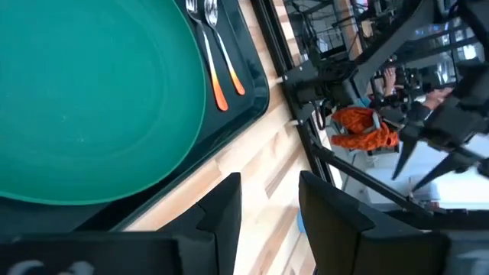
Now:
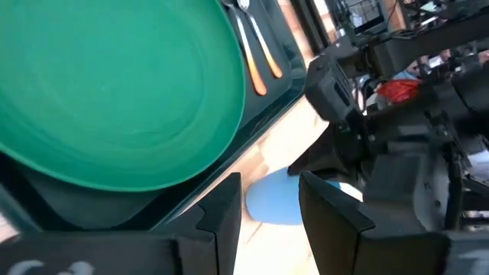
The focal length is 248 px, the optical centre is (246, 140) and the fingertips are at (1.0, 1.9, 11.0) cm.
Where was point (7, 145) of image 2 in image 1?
out of view
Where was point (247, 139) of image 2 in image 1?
[206, 152]
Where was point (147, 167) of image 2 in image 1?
[95, 178]
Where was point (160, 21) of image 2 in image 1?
[122, 29]
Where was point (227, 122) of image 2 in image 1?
[186, 133]
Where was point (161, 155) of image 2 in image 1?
[112, 165]
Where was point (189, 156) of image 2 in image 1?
[143, 166]
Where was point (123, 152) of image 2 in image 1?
[68, 162]
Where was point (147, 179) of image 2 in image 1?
[94, 191]
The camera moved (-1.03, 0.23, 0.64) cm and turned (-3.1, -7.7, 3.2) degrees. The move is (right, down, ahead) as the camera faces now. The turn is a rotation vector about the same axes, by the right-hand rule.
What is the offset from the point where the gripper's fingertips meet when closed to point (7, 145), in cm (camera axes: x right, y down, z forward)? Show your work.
Same point in image 1: out of view, so can't triangulate
Estimated depth ~ 15.6 cm
Right of the camera ~ -15.2 cm
Down from the camera ~ 0.3 cm
From the fingertips = (right, down, depth) - fingertips = (-15.2, 0.3, 15.6) - (1.0, 1.9, 11.0) = (-16.2, -1.6, 4.6) cm
Between the fingers? no
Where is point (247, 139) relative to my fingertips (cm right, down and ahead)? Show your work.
Same point in image 1: (206, 152)
Lens distortion: small
Corrected for the turn = (206, 152) rotated by (3.1, 7.7, -3.2) degrees = (240, 140)
Shift in x = 240 - 247 = -7 px, too small to triangulate
Estimated depth ~ 33.6 cm
Right of the camera = (x - centre x) * depth / focal length = (247 - 246) * 33.6 / 248 = 0.1 cm
Down from the camera = (y - centre y) * depth / focal length = (139 - 140) * 33.6 / 248 = -0.1 cm
From the fingertips = (right, down, depth) - fingertips = (0.1, -0.1, 33.6) - (1.0, 1.9, 11.0) = (-0.9, -2.0, 22.6) cm
Between the fingers? no
